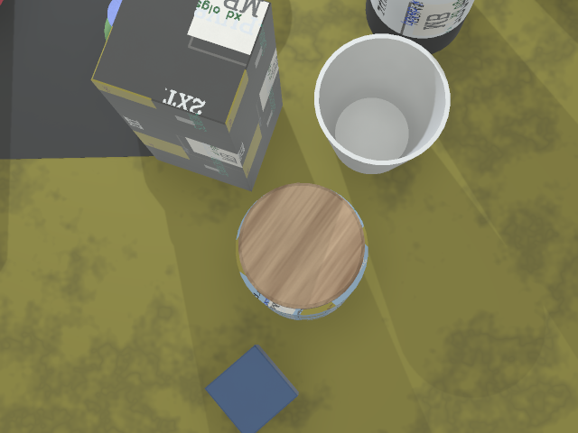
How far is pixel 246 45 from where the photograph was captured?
452 mm

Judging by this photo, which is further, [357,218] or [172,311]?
[172,311]

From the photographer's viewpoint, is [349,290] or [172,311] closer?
[349,290]

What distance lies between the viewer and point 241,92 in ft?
1.51

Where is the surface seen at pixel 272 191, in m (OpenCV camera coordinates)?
(-0.010, -0.014, 0.495)

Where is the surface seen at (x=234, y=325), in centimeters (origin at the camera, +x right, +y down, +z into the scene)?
(-4.0, 8.0, 63.0)

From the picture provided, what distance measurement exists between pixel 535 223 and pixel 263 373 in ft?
0.75

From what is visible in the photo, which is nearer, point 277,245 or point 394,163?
point 277,245

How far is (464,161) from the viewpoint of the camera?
0.64 meters

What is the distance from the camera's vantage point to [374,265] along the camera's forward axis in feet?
2.08

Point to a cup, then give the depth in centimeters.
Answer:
(381, 102), 64.7 centimeters

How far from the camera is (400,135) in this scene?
25.32 inches

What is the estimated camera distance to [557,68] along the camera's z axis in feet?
2.14

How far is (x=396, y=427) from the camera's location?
61.6 cm

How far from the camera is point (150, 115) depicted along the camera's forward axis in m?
0.49

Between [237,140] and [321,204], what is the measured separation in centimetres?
6.1

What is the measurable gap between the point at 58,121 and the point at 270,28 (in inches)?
9.52

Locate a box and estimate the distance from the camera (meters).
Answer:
(196, 82), 0.450 meters
